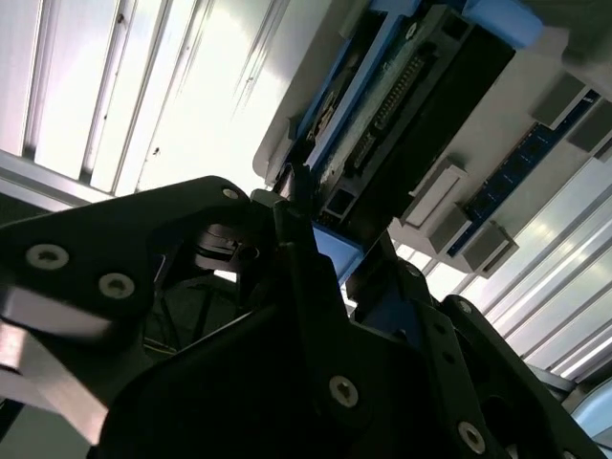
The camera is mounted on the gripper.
Please report the distance between the lens and pixel [439, 319]. [cm] Digits only.
=> 9.6
Need the closer of pixel [158, 29] and pixel [431, 190] to the camera.
=> pixel [158, 29]
Can you tell if pixel [233, 71] is closer to the camera than pixel [120, 272]? (yes/no)
=> No.
